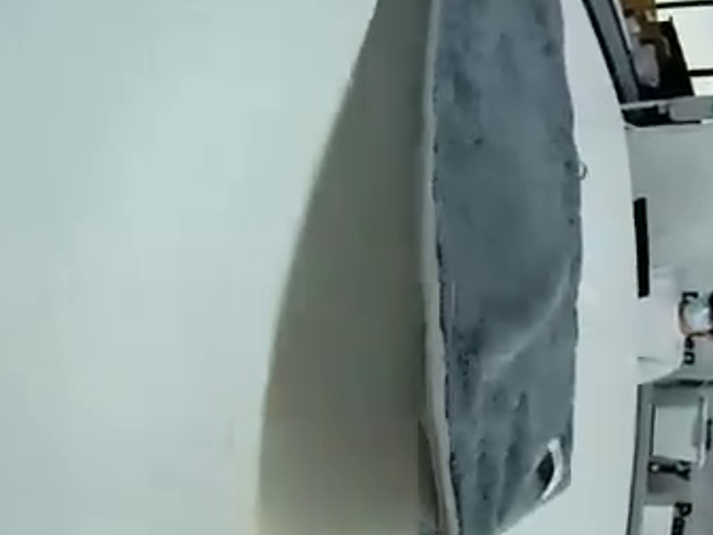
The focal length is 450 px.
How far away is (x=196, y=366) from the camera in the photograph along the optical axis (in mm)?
119

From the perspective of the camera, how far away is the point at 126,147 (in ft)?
0.357

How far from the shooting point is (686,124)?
2210mm

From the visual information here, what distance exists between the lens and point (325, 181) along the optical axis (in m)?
0.168

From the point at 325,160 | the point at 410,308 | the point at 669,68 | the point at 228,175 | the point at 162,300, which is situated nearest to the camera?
the point at 162,300

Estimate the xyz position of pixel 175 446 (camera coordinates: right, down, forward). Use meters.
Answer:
(-0.052, 0.045, 0.109)

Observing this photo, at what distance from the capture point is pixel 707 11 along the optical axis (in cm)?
279.8

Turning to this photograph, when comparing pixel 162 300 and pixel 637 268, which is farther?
pixel 637 268

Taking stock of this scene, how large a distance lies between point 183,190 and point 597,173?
685mm

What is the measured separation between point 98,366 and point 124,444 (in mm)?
21

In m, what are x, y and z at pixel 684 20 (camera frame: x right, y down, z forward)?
(2.828, -2.592, 2.942)

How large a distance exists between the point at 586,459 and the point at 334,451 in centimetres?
46.6

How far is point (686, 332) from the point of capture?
68.02 inches

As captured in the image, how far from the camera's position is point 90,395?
3.69 inches

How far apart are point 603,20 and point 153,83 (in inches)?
102.29

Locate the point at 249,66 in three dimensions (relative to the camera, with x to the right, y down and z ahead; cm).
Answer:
(-4.0, -7.0, 14.3)

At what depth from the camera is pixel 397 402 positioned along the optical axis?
18.5 cm

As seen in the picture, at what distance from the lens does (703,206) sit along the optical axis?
2.092 m

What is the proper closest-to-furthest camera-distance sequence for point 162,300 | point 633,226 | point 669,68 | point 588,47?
point 162,300
point 588,47
point 633,226
point 669,68

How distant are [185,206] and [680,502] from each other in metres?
2.704

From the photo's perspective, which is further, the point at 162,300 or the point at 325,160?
the point at 325,160

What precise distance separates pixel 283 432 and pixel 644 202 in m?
1.323

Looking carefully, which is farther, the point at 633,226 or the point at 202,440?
the point at 633,226
